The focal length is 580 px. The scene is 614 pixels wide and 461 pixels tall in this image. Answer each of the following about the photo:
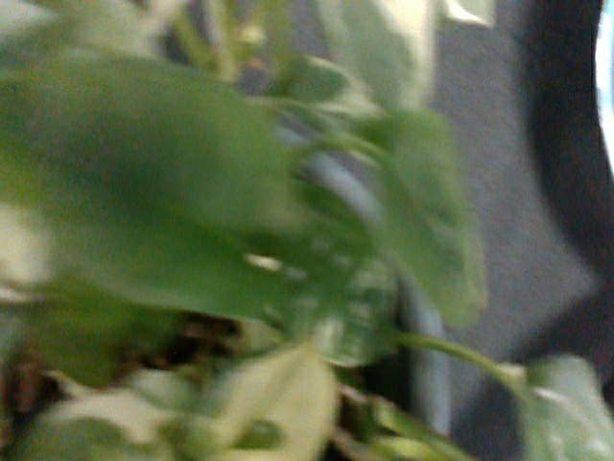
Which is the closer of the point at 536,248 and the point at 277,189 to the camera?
the point at 277,189

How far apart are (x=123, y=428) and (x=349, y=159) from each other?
184mm

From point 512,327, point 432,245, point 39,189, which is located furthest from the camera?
point 512,327

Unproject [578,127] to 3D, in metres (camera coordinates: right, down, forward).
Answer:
(0.117, -0.045, 0.255)

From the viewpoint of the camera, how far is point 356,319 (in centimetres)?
12.4

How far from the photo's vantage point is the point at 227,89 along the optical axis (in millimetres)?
75

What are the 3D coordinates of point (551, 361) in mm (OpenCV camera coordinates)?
(41, 22, 99)

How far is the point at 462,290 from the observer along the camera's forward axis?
0.090 m

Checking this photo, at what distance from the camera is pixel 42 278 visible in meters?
0.066

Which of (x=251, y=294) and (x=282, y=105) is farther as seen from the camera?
(x=282, y=105)

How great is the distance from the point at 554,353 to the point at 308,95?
0.197m

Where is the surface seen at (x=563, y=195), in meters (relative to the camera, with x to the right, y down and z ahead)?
(0.111, -0.016, 0.255)

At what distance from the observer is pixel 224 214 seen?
8.0 centimetres

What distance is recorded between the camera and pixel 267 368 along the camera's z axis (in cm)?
10.1

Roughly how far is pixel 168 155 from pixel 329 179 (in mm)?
63

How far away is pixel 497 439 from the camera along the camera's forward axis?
25.5cm

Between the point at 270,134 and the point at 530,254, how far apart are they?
0.204 m

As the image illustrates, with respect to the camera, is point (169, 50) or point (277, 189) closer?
point (277, 189)

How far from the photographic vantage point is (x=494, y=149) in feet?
0.841

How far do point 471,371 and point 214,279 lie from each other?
20.6 centimetres

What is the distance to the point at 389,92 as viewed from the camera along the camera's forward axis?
0.095 meters

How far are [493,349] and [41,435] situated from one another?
0.687 feet

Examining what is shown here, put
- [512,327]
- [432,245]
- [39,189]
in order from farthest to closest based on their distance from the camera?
1. [512,327]
2. [432,245]
3. [39,189]
